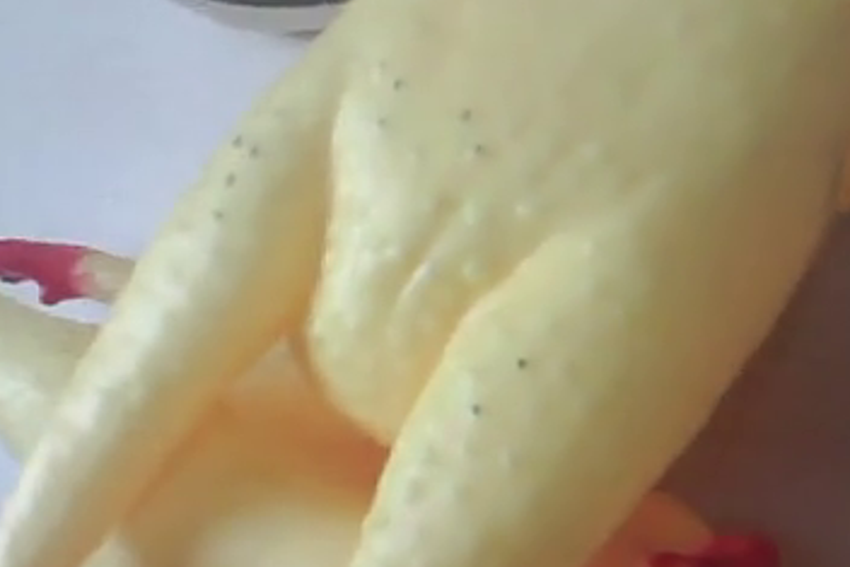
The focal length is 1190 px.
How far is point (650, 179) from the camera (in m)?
0.149
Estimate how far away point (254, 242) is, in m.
0.167
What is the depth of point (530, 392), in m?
0.146
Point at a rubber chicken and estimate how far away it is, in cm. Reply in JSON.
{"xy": [522, 213], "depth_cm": 15.2}
